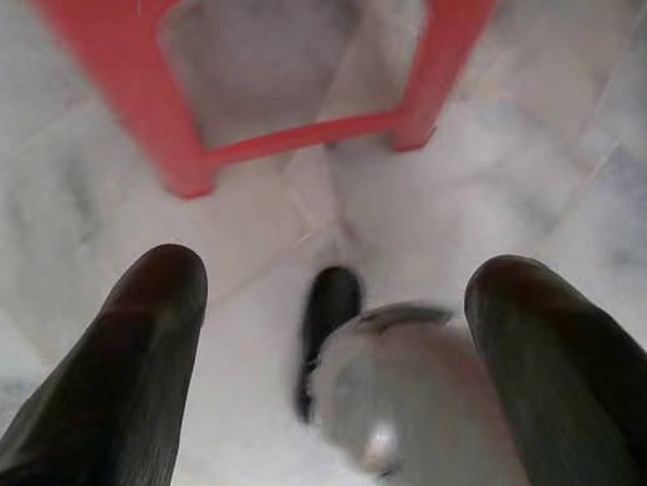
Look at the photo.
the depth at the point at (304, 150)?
It's 63.7 centimeters away.

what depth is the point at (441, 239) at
I'd say 64.7 centimeters.

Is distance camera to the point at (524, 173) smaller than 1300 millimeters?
Yes

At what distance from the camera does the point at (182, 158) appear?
45.3 centimeters.

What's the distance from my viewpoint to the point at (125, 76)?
Estimated at 28.6 centimeters.

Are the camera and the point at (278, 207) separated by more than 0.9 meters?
No

